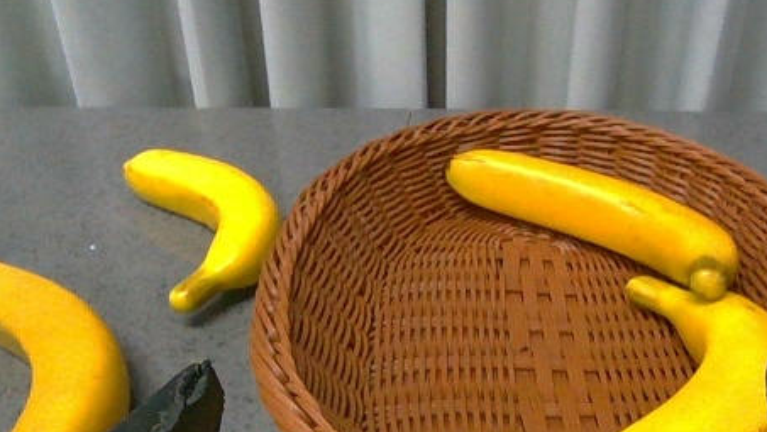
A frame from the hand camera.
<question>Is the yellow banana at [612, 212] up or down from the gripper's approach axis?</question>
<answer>down</answer>
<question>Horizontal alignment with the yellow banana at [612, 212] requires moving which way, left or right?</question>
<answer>right</answer>
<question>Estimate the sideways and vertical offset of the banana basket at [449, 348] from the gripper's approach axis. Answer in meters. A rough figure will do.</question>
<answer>0.01 m to the right, 0.14 m down</answer>
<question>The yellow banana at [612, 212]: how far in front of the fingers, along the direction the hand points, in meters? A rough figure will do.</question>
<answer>roughly 0.25 m</answer>
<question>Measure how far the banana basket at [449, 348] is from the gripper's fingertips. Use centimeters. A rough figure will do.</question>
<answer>roughly 23 cm</answer>
